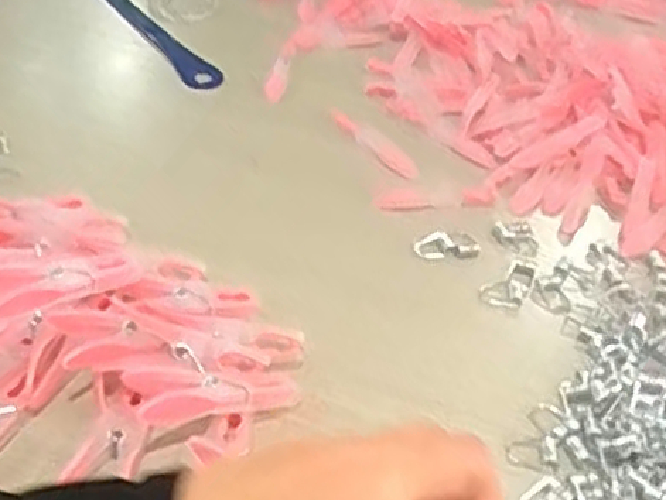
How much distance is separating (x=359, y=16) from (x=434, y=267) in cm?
28.6

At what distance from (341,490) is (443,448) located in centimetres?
3.9

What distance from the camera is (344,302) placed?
18.88 inches

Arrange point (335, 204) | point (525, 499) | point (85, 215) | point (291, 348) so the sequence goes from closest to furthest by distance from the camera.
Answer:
point (525, 499), point (291, 348), point (85, 215), point (335, 204)

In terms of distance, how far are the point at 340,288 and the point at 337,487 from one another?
0.219m

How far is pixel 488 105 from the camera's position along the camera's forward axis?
620 mm

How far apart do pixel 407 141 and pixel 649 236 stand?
0.536 feet

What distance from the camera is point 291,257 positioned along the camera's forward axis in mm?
498

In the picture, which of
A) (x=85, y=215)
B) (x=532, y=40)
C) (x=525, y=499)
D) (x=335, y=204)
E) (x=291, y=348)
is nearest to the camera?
(x=525, y=499)

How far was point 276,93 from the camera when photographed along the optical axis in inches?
24.46

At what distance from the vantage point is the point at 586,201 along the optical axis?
1.805ft

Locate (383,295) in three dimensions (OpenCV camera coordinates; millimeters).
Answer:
(28, 25, 487)

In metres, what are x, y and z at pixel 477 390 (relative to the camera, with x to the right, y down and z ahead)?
(0.071, 0.069, 0.441)

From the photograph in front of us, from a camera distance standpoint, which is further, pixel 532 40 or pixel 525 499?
pixel 532 40

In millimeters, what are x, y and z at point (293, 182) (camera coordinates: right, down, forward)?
(-24, -41, 547)

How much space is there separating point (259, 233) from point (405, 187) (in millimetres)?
101

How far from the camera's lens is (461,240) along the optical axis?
0.518 m

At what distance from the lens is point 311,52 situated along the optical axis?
668mm

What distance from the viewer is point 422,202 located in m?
0.541

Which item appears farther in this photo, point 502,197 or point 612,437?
point 502,197

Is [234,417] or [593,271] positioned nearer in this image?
[234,417]

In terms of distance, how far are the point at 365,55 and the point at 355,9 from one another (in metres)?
0.066

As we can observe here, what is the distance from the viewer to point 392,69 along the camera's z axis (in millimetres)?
656
